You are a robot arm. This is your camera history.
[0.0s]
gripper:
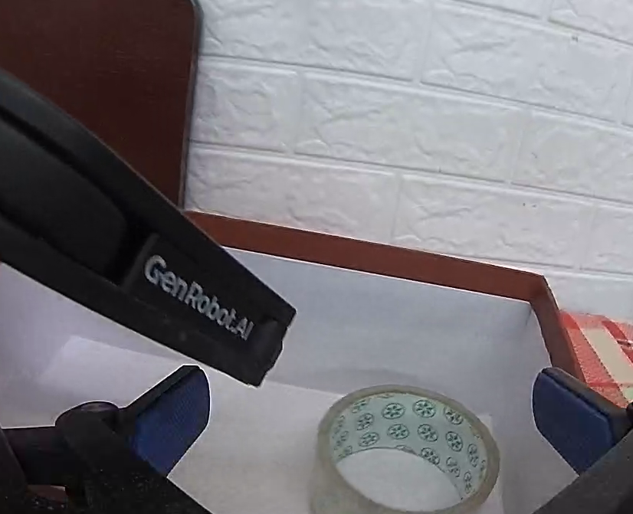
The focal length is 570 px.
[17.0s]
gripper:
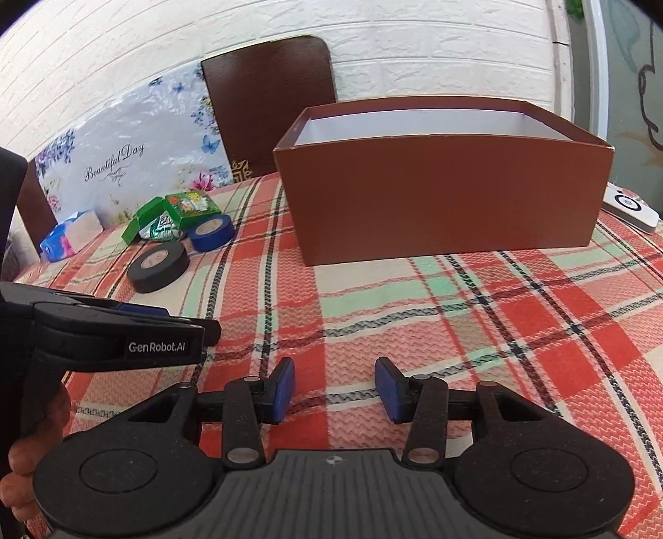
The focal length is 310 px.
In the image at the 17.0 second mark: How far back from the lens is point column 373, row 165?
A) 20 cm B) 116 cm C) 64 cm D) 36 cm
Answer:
A
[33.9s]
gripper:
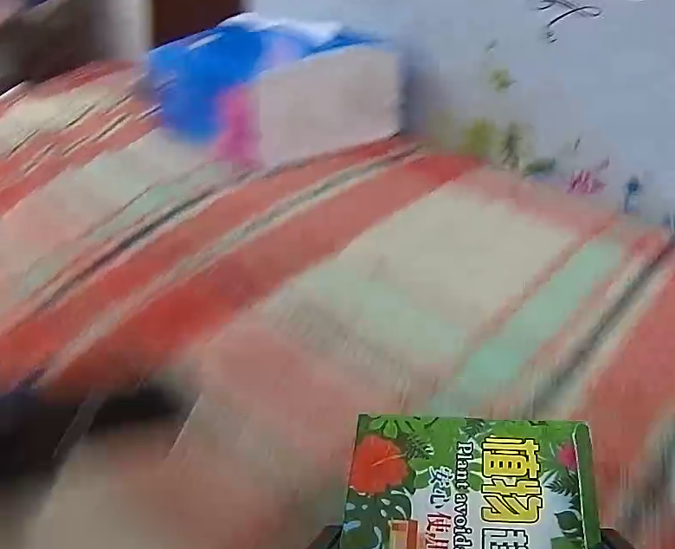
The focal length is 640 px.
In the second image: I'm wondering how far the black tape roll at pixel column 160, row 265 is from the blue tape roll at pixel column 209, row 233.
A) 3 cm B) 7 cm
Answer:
B
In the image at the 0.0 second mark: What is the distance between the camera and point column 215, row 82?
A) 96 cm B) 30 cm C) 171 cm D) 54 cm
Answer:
D
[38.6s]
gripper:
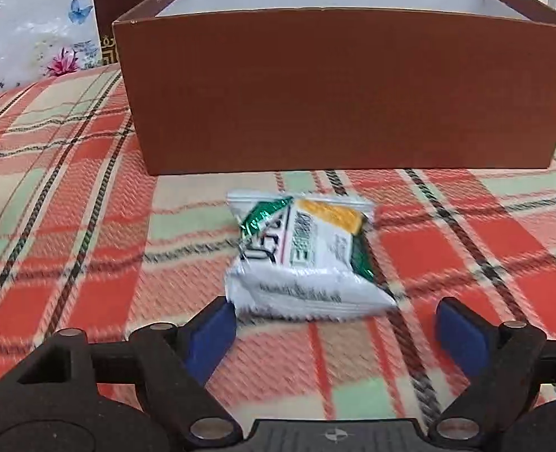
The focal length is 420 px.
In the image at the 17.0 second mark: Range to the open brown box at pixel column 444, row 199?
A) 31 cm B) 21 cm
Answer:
B
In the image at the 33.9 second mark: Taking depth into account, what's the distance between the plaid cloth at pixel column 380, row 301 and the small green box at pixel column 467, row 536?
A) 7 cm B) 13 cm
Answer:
B
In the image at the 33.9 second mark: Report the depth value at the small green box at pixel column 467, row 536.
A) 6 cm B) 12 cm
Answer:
B
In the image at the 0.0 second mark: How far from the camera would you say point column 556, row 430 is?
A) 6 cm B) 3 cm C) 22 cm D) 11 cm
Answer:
D
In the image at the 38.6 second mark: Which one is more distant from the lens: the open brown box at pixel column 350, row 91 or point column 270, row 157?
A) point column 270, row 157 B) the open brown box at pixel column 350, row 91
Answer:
A
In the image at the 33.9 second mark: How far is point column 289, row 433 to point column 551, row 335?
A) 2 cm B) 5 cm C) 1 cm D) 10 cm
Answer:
D
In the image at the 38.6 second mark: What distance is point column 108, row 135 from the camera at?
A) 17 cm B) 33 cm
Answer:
B
